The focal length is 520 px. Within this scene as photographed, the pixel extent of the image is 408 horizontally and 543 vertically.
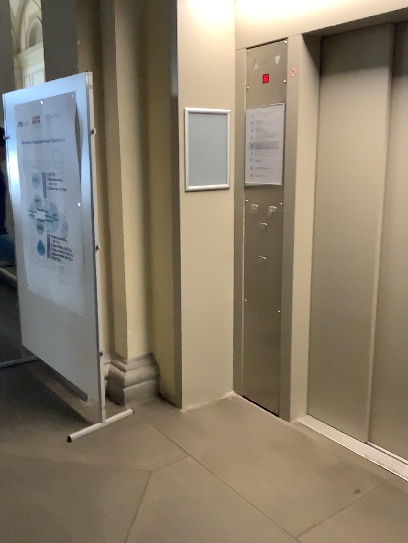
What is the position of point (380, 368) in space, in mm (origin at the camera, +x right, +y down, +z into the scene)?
(906, 497, 2679)

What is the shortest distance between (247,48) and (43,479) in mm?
2484

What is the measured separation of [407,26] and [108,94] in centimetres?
164

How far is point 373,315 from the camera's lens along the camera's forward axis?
263 cm

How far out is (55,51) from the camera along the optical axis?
3.20 m

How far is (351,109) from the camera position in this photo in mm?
2561

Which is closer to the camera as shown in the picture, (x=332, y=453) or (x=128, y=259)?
(x=332, y=453)

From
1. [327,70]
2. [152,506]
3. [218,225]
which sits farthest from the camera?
[218,225]

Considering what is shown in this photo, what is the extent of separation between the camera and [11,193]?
12.0 feet

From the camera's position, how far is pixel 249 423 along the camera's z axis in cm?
300

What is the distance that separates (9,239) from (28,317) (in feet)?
2.69

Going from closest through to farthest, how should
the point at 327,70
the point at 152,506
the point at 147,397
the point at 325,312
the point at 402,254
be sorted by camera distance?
1. the point at 152,506
2. the point at 402,254
3. the point at 327,70
4. the point at 325,312
5. the point at 147,397

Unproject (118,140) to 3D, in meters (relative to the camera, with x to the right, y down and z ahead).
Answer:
(-0.51, -0.78, 3.08)

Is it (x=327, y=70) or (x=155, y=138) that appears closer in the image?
(x=327, y=70)

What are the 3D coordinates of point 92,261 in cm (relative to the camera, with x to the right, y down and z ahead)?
(-63, -5, 289)

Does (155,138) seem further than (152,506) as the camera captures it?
Yes

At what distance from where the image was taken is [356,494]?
7.82ft

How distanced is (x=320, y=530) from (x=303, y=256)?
1.34 metres

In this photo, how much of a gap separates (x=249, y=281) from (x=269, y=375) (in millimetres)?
573

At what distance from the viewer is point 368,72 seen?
245cm

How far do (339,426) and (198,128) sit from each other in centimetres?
185

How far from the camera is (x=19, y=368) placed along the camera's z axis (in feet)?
12.3

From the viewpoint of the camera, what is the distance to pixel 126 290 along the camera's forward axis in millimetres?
3305
